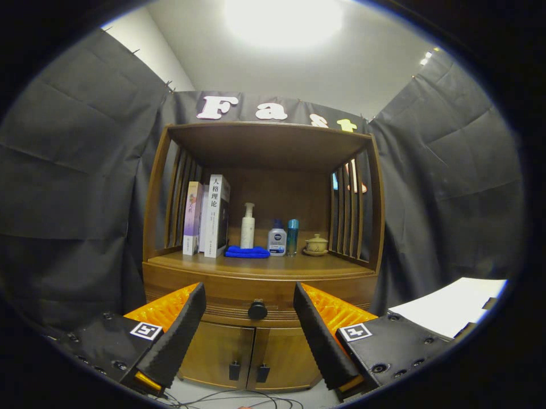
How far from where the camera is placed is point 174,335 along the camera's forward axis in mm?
60

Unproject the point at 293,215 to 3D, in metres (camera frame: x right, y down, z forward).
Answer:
(0.083, 0.050, 0.733)

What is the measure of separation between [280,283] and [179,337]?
298 mm

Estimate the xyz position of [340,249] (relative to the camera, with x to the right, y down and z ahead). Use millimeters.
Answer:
(241, 178, 606)

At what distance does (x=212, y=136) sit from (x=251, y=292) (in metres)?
0.45

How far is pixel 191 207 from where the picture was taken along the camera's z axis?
487 mm

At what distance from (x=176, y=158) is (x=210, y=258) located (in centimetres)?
34.7

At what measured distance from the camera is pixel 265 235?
27.95 inches

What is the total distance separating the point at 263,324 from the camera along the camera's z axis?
31.3cm

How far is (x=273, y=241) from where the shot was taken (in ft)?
1.95

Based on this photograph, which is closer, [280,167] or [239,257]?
[239,257]

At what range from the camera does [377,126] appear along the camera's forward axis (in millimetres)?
1376

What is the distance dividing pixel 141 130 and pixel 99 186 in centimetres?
49.3

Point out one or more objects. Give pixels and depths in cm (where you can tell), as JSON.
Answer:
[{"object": "white sheet", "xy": [450, 309]}, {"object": "blue cloth", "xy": [247, 252], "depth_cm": 53.2}, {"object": "drawer", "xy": [234, 289], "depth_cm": 33.1}, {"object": "small lidded cup", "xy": [316, 244], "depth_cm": 61.3}, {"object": "wooden cabinet", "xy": [205, 352]}, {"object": "white pump bottle", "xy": [248, 226], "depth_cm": 60.6}]

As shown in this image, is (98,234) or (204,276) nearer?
(204,276)

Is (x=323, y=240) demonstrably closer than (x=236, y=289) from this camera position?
No

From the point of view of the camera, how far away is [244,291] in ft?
1.09

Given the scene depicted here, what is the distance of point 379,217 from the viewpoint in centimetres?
38.3
